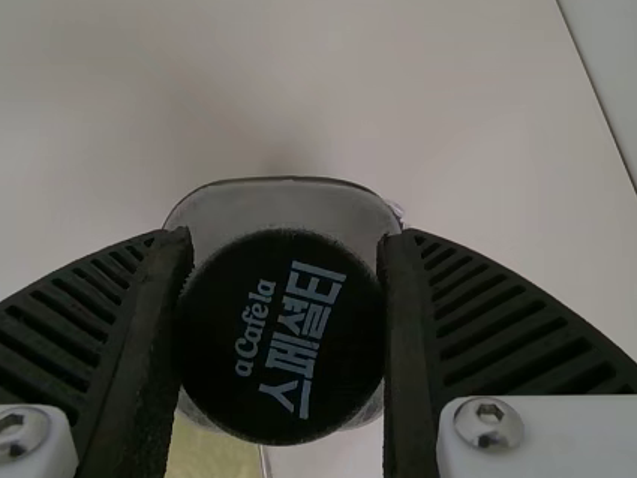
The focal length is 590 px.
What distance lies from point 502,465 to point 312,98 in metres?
0.23

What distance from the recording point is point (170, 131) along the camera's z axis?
0.876 feet

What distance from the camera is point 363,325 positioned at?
0.10 m

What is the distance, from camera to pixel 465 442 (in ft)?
0.20

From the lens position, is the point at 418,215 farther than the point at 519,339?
Yes

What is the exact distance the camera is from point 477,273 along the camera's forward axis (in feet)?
0.33

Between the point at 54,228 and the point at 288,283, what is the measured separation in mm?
201

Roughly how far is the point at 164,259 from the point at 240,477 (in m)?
0.14

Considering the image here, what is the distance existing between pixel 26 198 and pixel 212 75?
0.10 metres

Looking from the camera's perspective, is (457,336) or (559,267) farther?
(559,267)

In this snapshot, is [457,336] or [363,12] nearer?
[457,336]

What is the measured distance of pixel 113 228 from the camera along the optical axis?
0.27m

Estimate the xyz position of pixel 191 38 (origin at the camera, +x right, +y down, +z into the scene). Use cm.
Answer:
(-5.9, -9.2, 26.7)

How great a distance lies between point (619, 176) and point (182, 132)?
210 mm

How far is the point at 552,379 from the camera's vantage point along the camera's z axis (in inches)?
3.00

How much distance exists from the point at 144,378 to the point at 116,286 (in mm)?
24

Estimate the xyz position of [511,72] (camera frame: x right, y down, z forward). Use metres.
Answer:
(0.093, -0.080, 0.278)

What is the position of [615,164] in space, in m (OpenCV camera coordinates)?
(0.145, -0.036, 0.281)

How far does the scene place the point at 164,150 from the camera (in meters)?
0.27

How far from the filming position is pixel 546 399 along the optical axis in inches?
2.63

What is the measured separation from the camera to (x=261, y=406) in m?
0.10
